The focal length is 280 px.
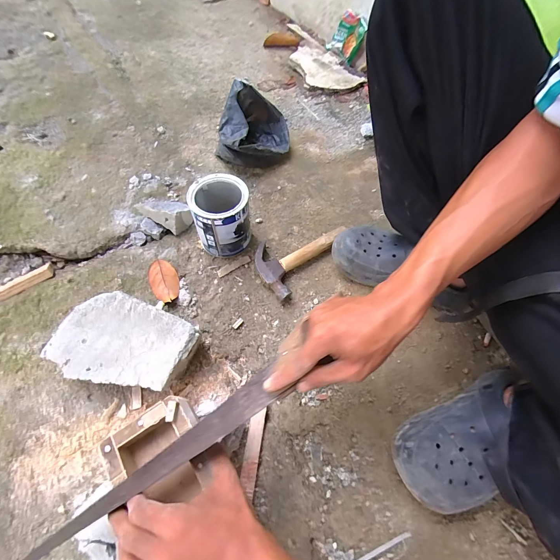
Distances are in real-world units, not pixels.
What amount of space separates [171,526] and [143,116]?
2.990 feet

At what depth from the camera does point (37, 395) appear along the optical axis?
0.449 m

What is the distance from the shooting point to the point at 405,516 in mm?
420

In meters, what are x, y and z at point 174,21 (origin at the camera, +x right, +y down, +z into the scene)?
(-0.408, -1.008, 1.028)

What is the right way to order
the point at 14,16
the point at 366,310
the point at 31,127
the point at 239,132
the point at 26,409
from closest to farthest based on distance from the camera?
1. the point at 366,310
2. the point at 26,409
3. the point at 239,132
4. the point at 31,127
5. the point at 14,16

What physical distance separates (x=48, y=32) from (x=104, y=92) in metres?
0.478

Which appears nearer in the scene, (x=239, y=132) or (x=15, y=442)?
(x=15, y=442)

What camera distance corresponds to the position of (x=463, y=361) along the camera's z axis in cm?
52.0

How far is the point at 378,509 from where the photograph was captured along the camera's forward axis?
1.389 ft

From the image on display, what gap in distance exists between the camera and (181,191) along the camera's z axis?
67.2cm

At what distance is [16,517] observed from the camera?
38.7 cm

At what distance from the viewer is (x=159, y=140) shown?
2.438ft

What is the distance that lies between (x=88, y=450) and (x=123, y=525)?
0.208 metres

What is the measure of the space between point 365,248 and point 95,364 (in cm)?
48.5

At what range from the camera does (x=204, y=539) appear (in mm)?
254

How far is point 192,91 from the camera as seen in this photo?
33.17 inches

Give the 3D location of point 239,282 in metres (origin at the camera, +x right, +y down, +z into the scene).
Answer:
(-0.082, 0.004, 0.562)

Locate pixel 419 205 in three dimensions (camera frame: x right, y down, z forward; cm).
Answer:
(22.6, -12.3, 45.6)

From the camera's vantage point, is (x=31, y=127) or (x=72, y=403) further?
(x=31, y=127)

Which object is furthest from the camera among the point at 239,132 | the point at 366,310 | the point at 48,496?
the point at 239,132

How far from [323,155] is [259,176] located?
196 millimetres

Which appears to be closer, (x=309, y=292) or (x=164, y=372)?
(x=164, y=372)

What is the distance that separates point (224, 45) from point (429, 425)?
1.288 metres
